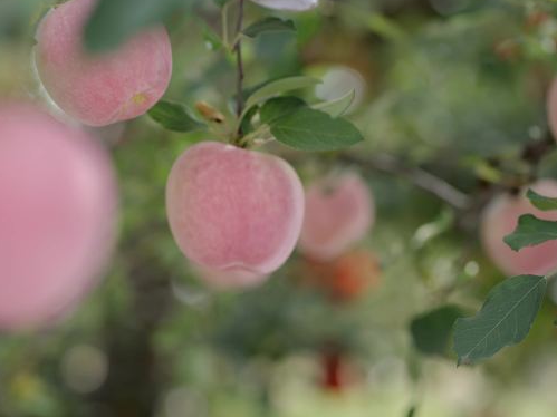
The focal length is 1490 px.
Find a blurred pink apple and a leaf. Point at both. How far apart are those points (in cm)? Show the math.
Blurred pink apple: at (233, 212), depth ≈ 84.1 cm
Leaf: at (307, 126), depth ≈ 86.6 cm
Offset in the image plane ≈ 6.5 cm
Depth offset = 86.6 - 84.1 = 2.5 cm
Straight-line distance = sqrt(offset in the image plane^2 + depth offset^2) = sqrt(6.5^2 + 2.5^2) = 7.0 cm
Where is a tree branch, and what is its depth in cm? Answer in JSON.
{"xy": [414, 177], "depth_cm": 141.5}
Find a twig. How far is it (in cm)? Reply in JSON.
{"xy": [240, 66], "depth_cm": 89.5}
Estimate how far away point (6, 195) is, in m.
0.574
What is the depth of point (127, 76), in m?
0.777
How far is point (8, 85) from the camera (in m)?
0.590
